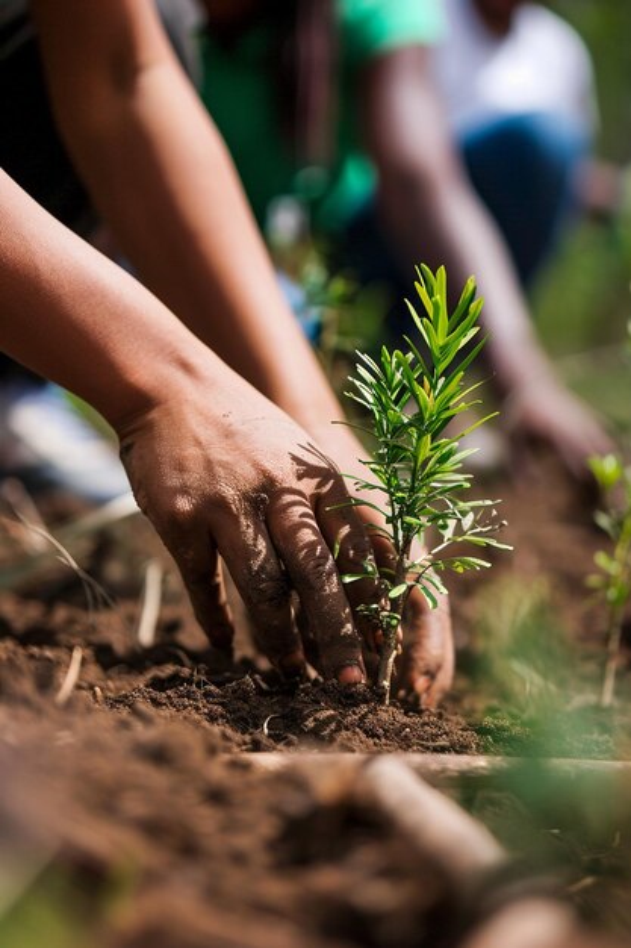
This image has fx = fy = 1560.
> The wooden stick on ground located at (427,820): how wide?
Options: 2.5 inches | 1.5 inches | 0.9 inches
0.9 inches
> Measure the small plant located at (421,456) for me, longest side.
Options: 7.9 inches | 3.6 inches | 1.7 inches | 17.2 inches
7.9 inches
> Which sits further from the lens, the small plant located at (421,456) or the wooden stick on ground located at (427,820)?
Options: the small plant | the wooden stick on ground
the small plant
